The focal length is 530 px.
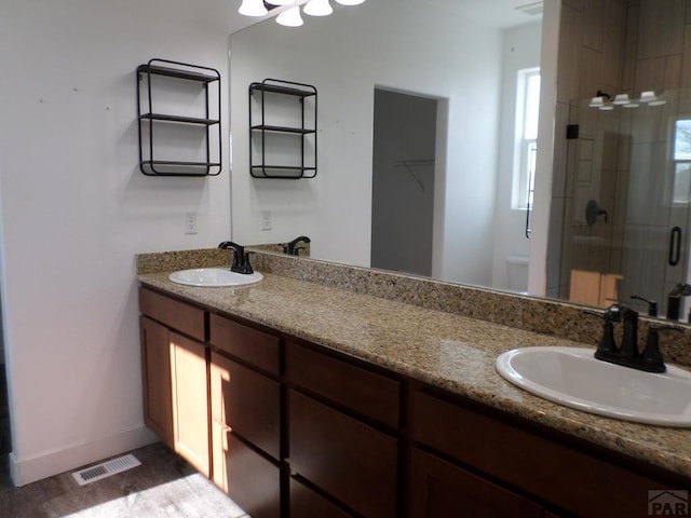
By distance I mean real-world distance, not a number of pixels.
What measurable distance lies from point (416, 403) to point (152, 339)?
158cm

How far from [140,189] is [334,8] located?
1.20 meters

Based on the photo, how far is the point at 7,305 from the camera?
2.21 metres

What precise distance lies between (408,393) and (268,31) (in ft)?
6.60

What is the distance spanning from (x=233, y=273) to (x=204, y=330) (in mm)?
565

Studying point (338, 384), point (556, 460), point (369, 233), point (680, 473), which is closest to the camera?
point (680, 473)

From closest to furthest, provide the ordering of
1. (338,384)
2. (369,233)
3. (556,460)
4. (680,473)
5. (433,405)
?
(680,473)
(556,460)
(433,405)
(338,384)
(369,233)

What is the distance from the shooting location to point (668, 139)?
1.34 m

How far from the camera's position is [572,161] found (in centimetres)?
154

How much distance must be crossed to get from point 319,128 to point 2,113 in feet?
4.27

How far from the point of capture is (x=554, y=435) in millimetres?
1016

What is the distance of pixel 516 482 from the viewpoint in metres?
1.07

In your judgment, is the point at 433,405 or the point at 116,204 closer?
the point at 433,405

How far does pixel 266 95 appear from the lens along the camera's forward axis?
2.67 metres

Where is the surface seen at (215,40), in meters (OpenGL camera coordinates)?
(-0.65, 1.09, -2.66)

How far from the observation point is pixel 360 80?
2.27m

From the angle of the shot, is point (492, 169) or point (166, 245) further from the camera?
point (166, 245)

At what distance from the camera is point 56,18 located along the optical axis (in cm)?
221

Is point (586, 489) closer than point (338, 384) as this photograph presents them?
Yes

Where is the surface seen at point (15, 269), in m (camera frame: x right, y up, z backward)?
(-1.36, -0.04, -2.20)

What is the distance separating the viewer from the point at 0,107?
2.11 metres

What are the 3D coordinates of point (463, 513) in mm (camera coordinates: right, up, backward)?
(264, -567, -1187)

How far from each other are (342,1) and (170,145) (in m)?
1.04
